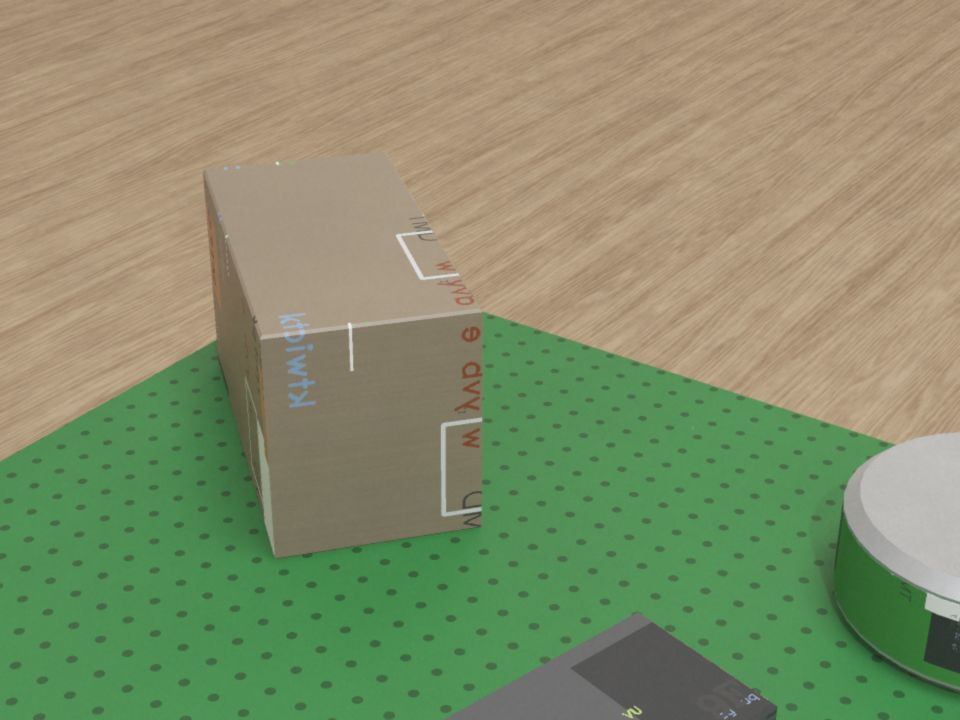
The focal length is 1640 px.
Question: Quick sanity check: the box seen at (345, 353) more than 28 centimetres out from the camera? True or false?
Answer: true

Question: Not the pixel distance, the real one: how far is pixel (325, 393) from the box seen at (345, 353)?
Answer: 1.3 centimetres

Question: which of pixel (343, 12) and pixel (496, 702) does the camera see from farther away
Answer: pixel (343, 12)

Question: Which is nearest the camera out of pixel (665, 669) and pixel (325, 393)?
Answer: pixel (665, 669)

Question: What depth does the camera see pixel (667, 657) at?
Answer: 37.8 centimetres

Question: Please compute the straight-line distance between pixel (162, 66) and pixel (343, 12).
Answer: 42.2 centimetres

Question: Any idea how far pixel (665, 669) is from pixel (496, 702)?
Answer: 4.0 centimetres

